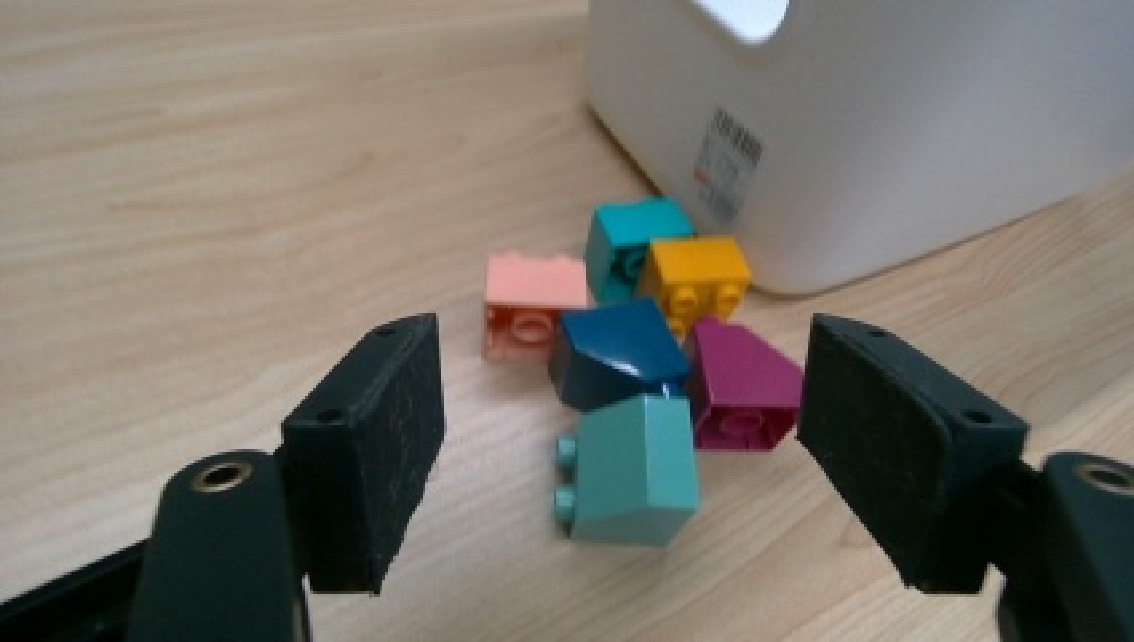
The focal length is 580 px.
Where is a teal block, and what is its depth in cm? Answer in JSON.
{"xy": [627, 223], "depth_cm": 20.3}
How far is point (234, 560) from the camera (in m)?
0.05
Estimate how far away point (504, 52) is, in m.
0.32
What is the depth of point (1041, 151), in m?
0.21
